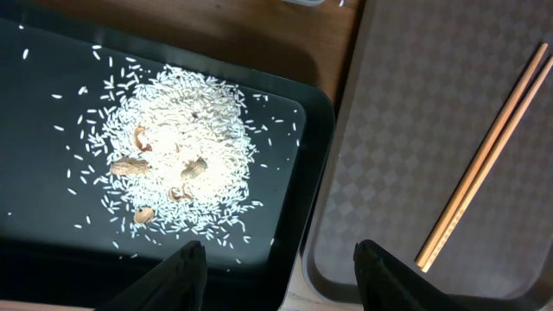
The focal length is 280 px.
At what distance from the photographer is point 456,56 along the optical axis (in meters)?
0.248

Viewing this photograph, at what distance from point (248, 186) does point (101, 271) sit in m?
0.134

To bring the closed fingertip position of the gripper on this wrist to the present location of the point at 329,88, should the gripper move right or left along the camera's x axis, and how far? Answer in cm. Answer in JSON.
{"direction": "right", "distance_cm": 4.3}

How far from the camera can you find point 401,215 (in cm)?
26.7

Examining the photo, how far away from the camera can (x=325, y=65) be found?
23.2 cm

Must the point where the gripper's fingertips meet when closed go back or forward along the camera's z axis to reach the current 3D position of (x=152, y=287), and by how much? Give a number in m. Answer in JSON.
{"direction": "back", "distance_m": 0.033}

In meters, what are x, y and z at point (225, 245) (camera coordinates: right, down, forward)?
(-0.046, 0.077, 0.242)

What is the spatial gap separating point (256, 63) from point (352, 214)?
157mm

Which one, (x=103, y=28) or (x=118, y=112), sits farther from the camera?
(x=118, y=112)

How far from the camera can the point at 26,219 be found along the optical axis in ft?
0.690

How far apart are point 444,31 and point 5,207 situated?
37.9cm

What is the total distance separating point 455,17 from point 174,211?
29.1 centimetres

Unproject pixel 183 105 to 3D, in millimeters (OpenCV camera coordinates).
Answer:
(-72, -38, 211)

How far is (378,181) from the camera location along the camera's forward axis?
25.6 cm

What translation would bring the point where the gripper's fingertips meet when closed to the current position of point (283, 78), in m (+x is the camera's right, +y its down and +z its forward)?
(0.004, -0.085, 0.091)

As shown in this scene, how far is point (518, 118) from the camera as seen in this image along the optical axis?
268 mm

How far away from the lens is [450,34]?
24.4cm

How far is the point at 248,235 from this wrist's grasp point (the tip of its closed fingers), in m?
0.155

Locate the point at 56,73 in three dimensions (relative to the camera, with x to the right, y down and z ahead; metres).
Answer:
(-0.158, -0.058, 0.197)

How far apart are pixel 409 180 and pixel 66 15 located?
289 millimetres

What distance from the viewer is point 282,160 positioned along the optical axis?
237 millimetres

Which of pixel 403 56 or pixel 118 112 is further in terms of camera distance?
pixel 403 56

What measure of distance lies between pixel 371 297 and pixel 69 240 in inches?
9.30

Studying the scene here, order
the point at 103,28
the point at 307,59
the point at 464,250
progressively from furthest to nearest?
the point at 464,250 → the point at 307,59 → the point at 103,28

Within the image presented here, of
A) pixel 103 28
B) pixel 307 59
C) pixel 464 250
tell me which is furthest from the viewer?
pixel 464 250

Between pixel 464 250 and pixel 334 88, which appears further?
pixel 464 250

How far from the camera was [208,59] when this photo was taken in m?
0.186
